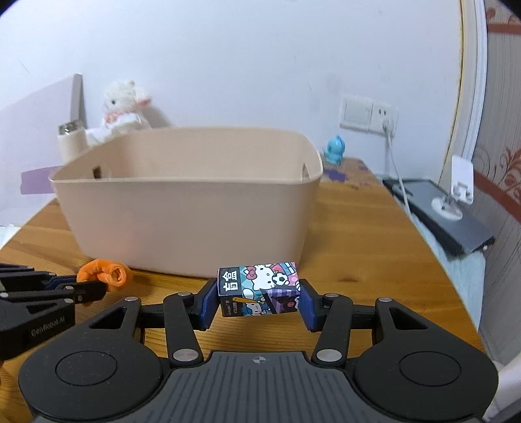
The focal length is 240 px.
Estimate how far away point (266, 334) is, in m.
0.200
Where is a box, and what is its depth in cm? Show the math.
Position in the image: (257, 290)
Opposite edges: (218, 293), (299, 286)
Apparent size = √((299 − 218)² + (293 − 286)²) = 81 px
True size ≈ 4.2 cm
Distance = focal length × true size / apparent size = 240 × 4.2 / 81 = 12.4 cm
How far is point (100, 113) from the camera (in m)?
0.576
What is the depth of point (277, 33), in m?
0.461
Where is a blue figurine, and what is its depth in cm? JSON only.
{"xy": [333, 156], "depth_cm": 56.8}
